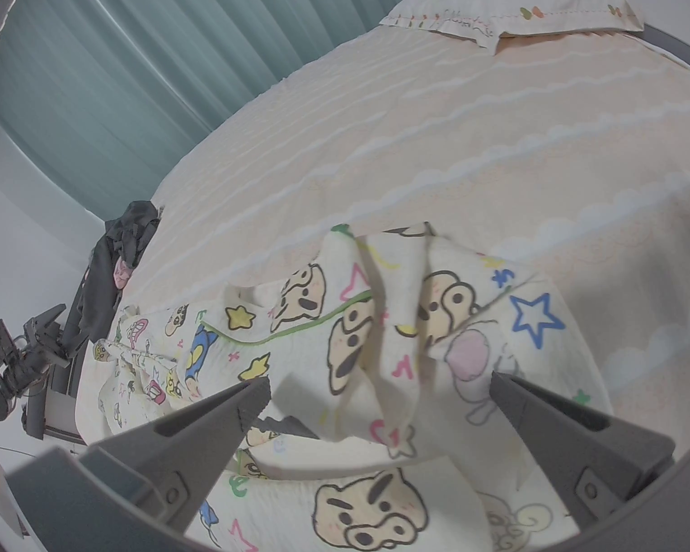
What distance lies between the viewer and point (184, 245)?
14.04 inches

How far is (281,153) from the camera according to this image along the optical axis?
1.050 feet

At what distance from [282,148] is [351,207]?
22.7cm

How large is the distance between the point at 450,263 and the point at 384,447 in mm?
96

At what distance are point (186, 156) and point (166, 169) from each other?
58.6 centimetres

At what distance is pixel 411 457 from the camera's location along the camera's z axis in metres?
0.090

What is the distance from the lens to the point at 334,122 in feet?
0.942

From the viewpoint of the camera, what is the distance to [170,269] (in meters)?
0.349

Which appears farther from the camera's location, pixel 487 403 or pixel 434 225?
pixel 434 225

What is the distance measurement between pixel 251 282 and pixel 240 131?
63.2 cm

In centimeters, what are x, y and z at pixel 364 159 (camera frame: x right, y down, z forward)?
(1.7, -11.0, 20.6)

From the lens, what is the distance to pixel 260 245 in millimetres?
227

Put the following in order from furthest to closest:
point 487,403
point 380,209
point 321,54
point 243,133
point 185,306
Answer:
point 321,54, point 243,133, point 185,306, point 380,209, point 487,403

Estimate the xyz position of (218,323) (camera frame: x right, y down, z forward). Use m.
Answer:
(-0.087, 0.032, 0.151)

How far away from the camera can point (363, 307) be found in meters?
0.099

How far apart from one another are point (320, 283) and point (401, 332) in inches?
1.96

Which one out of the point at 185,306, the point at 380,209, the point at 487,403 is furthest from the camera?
the point at 185,306

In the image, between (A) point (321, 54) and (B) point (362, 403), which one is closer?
(B) point (362, 403)

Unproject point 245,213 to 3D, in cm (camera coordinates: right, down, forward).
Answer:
(-12.5, -7.6, 27.8)

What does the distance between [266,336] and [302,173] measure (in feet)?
0.629

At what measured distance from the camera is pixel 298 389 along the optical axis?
0.099 m

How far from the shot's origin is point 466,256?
0.104 metres
